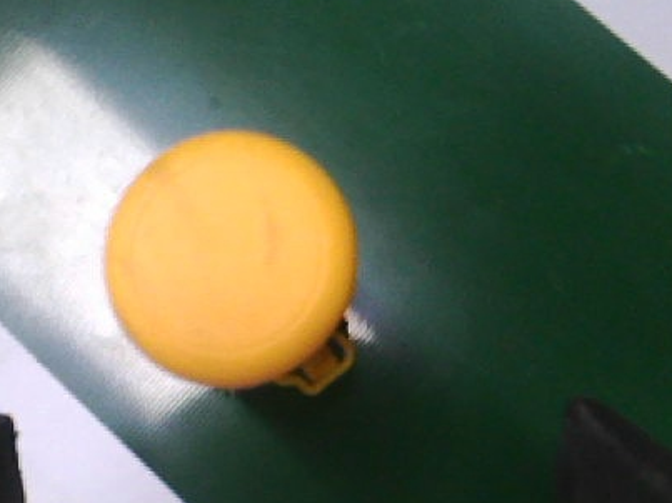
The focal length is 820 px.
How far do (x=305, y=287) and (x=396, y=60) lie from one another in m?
0.107

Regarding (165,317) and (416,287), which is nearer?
(165,317)

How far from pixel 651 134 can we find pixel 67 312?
0.471ft

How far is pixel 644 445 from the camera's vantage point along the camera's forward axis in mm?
101

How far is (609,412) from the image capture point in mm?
112

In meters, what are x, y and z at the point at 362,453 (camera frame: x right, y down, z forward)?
(0.006, 0.046, 0.187)

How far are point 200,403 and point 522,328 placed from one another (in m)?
0.076

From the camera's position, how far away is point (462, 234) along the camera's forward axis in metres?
0.195

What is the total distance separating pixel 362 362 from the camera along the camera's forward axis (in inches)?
7.48

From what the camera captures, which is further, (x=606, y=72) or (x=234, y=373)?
(x=606, y=72)

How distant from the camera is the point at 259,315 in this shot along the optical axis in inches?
4.24

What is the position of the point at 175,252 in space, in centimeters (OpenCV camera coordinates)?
(-2.1, 0.0, 10.9)

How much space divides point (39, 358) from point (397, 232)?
89mm

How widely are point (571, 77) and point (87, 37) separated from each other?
11.8 cm

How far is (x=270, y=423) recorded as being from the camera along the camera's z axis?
0.614ft

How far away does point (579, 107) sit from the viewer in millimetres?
201

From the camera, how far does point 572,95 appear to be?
20.1 centimetres

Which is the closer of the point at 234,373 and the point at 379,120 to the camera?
the point at 234,373

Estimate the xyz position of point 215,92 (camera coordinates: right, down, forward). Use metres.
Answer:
(-0.029, -0.039, 0.198)

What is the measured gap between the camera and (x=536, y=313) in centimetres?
19.3

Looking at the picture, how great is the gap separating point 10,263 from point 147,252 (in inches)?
3.74
